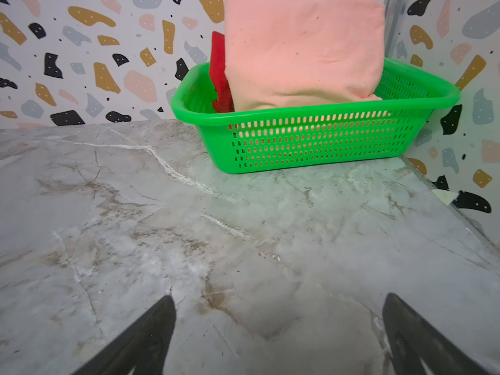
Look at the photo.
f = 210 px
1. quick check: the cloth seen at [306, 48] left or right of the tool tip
right
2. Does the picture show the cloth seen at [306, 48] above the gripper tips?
yes
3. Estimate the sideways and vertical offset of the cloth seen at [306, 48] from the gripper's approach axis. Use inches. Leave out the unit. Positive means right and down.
1.5, -4.4
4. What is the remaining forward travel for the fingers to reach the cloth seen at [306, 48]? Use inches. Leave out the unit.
10.1
